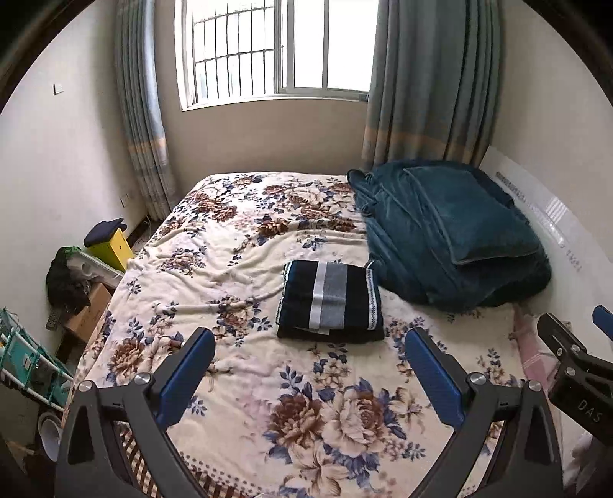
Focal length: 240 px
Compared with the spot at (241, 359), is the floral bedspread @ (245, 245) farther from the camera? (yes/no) Yes
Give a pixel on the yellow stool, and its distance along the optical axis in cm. (111, 245), 108 centimeters
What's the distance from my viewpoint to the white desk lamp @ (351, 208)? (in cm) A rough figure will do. I'd need a view that shows the white desk lamp, and this one doesn't.
